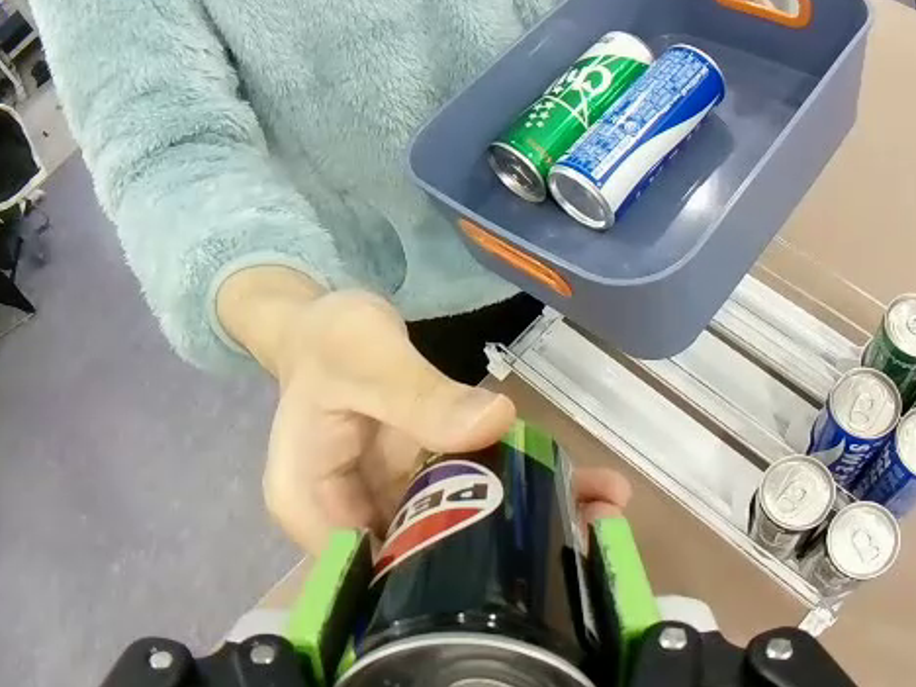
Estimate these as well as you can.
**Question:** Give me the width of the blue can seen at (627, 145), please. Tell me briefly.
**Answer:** I'd say 1.9 inches.

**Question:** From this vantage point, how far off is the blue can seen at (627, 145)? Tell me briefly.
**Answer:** About 15.9 inches.

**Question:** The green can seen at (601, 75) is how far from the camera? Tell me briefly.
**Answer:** 17.2 inches, roughly.

